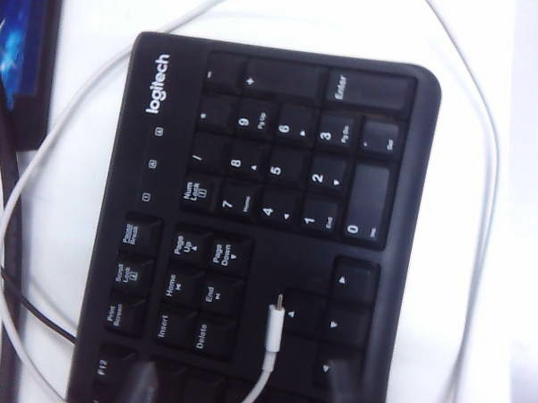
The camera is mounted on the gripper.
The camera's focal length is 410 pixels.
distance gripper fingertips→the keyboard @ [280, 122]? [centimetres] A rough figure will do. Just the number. 11
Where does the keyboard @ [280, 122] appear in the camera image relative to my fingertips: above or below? above
